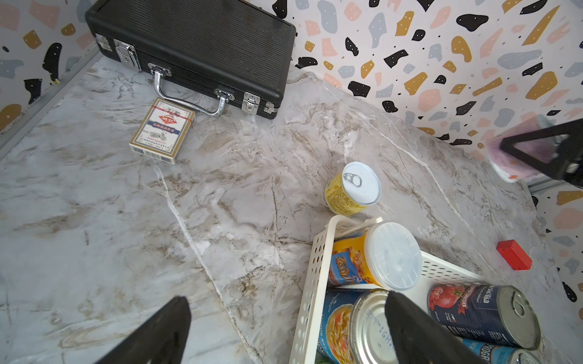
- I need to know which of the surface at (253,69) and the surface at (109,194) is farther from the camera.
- The surface at (253,69).
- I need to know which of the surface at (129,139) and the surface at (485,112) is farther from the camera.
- The surface at (485,112).
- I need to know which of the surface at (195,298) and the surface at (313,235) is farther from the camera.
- The surface at (313,235).
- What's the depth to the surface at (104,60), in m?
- 0.334 m.
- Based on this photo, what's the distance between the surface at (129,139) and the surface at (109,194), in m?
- 0.081 m.
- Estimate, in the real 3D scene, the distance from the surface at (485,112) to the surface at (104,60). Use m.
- 0.821 m.
